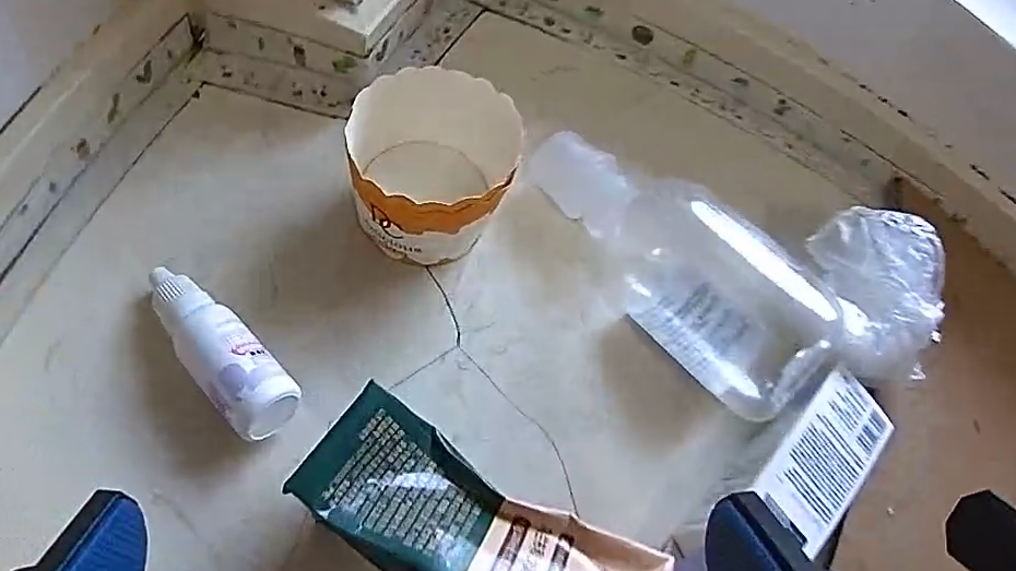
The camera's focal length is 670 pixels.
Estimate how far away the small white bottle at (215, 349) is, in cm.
21.7
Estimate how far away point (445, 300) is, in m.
0.228
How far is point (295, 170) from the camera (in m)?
0.247
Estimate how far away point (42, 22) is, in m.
0.191
